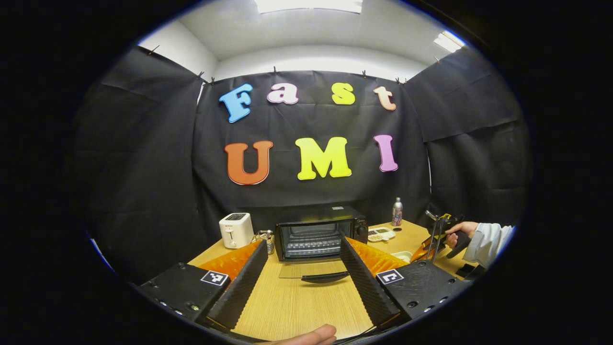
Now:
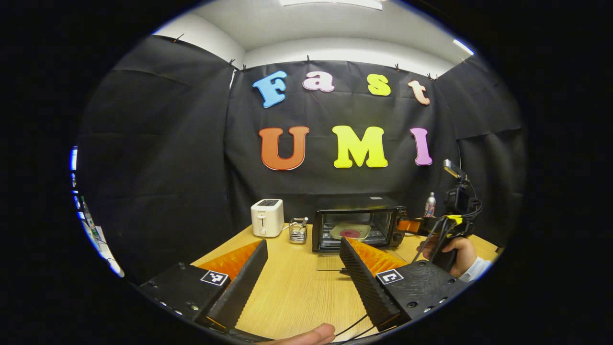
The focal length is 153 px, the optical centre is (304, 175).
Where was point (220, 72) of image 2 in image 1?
[189, 86]
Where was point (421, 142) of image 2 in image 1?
[386, 148]
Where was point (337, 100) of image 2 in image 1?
[301, 112]
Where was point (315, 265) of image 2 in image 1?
[281, 273]
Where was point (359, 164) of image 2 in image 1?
[322, 175]
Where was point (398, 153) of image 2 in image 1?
[362, 161]
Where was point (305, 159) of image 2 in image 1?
[269, 173]
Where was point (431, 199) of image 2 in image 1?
[397, 204]
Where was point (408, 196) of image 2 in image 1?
[376, 202]
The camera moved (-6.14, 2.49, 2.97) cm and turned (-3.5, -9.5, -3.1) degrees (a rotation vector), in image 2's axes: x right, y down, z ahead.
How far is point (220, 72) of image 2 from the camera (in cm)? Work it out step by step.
In image 1: (189, 86)
Lens distortion: too large to triangulate
Depth by eye ≈ 71.2 cm
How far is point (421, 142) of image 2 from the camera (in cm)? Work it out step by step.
In image 1: (386, 148)
Lens distortion: too large to triangulate
Depth by eye ≈ 76.6 cm
